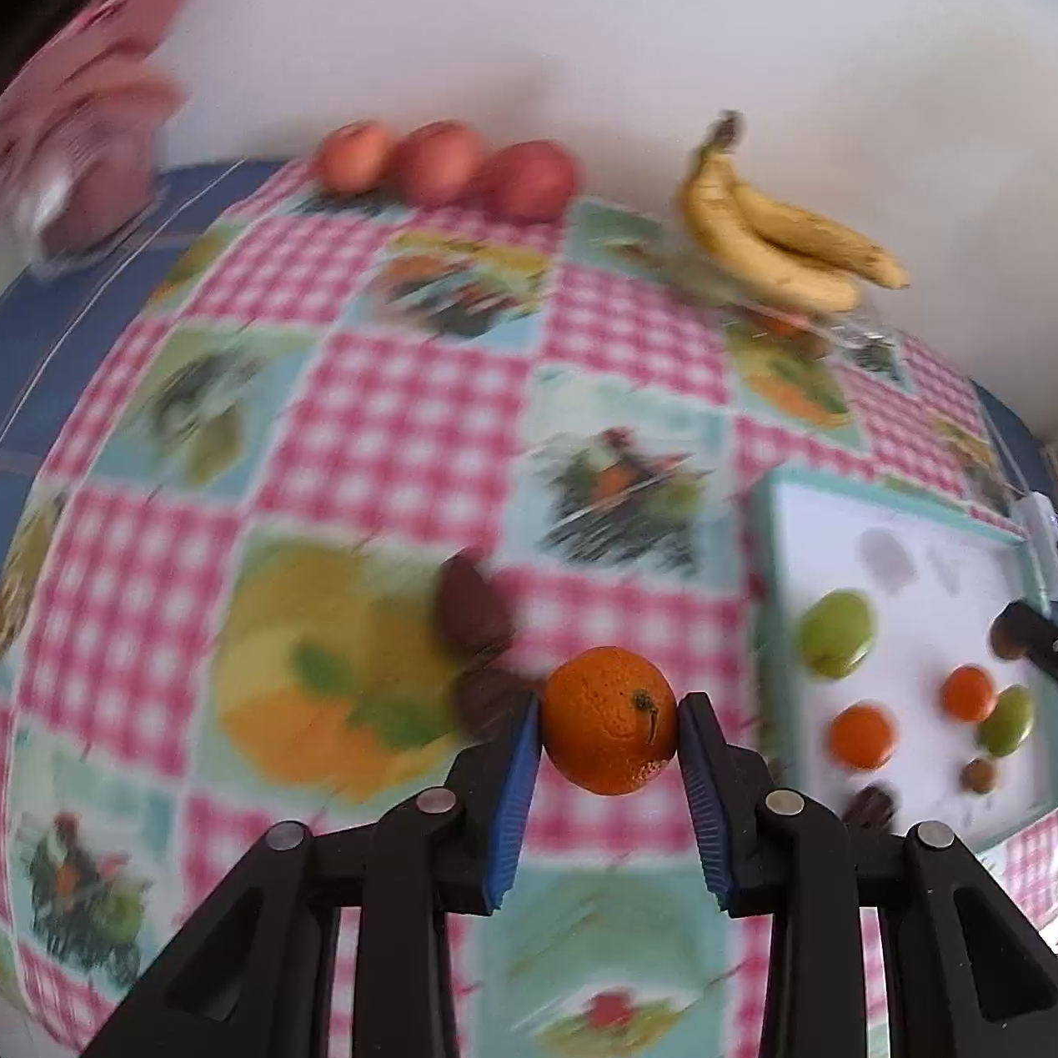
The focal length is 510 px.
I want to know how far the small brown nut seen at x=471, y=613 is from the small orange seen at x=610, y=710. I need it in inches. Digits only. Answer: 3.8
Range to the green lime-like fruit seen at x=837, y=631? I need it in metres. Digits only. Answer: 0.226
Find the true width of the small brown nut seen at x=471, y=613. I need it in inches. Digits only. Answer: 1.1
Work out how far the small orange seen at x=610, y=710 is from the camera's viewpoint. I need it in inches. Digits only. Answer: 4.2
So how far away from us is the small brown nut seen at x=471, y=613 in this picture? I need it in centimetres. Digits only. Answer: 18.7
